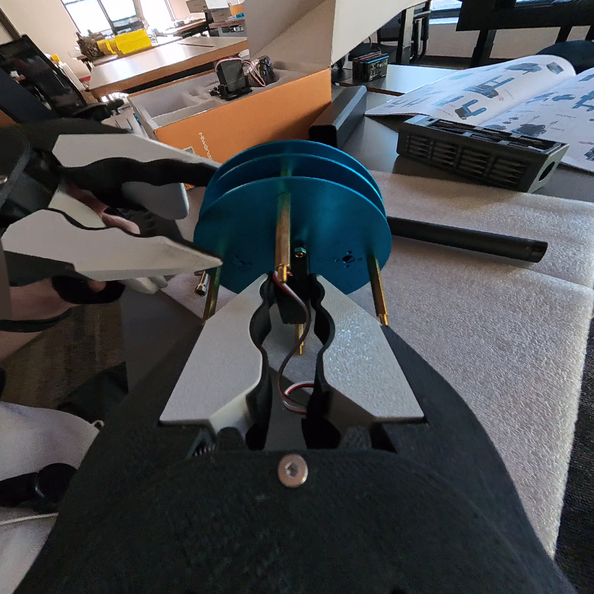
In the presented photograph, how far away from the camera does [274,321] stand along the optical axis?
207 millimetres

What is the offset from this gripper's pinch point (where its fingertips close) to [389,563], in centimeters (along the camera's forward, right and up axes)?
(-11.4, 1.6, -5.5)

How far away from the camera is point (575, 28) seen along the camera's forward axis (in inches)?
53.80

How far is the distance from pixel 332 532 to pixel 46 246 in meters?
0.159

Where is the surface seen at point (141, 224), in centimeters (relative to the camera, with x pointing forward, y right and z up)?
(30.8, -19.3, 9.0)

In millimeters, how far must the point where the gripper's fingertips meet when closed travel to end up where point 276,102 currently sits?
359

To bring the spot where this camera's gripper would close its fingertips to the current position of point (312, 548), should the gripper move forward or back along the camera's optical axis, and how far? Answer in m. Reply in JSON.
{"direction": "back", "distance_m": 0.112}

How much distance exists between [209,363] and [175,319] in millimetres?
172

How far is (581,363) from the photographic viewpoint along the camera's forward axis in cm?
15.0

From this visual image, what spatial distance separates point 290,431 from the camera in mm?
155

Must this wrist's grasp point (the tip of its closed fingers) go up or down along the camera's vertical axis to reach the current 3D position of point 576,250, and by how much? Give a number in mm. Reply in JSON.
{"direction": "up", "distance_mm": 24}

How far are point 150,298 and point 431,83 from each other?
2.173 feet

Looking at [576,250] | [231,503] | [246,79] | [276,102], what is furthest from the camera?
[246,79]

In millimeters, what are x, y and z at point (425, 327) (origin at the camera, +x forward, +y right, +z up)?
(181, 93, -22)

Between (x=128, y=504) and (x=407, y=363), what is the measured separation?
0.076m

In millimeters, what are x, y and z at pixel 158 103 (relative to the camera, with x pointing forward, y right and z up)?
(535, -297, 416)

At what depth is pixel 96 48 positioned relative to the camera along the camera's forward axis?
2530mm

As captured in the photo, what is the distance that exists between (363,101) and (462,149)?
24.8 centimetres

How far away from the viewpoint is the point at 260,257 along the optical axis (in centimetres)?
15.2

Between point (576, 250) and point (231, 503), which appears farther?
point (576, 250)

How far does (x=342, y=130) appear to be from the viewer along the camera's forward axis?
0.375 meters

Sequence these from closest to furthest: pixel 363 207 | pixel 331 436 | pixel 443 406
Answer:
pixel 443 406 < pixel 363 207 < pixel 331 436

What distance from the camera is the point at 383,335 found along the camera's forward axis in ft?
0.294

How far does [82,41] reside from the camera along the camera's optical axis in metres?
2.504

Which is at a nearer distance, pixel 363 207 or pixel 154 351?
pixel 363 207

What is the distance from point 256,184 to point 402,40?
217.0 cm
